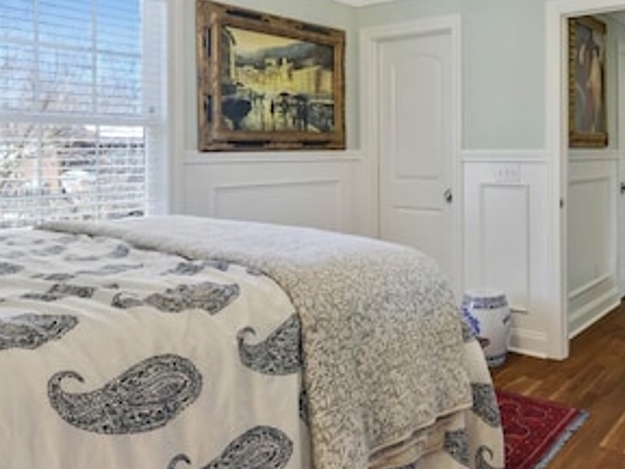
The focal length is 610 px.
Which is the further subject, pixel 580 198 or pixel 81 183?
pixel 580 198

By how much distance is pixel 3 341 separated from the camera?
47.1 inches

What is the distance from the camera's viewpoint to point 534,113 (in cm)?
327

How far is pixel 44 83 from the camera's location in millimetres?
2951

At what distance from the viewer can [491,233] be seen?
359cm

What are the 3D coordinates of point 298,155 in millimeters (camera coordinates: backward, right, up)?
(-3874, -55, 505)

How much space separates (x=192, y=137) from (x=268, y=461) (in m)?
2.28

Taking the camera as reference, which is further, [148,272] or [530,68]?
[530,68]

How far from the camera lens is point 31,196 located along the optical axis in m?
3.00

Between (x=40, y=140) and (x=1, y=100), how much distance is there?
22cm

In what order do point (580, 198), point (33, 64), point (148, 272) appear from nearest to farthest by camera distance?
point (148, 272), point (33, 64), point (580, 198)

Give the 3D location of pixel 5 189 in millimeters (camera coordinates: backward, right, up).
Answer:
(-2935, -1237, 210)

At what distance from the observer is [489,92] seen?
3.47 m

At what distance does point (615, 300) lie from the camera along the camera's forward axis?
14.0ft

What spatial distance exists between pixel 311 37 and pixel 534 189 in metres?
1.70

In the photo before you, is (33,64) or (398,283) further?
(33,64)

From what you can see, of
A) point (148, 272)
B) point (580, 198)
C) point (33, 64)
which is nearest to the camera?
point (148, 272)

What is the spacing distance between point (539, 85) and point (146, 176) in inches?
84.9

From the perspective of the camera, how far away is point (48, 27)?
2.94 metres

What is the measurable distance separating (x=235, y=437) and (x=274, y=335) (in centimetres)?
21

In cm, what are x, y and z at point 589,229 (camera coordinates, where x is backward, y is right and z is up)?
(-394, 193, 3)

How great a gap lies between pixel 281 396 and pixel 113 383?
1.14 ft

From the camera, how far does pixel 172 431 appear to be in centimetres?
129
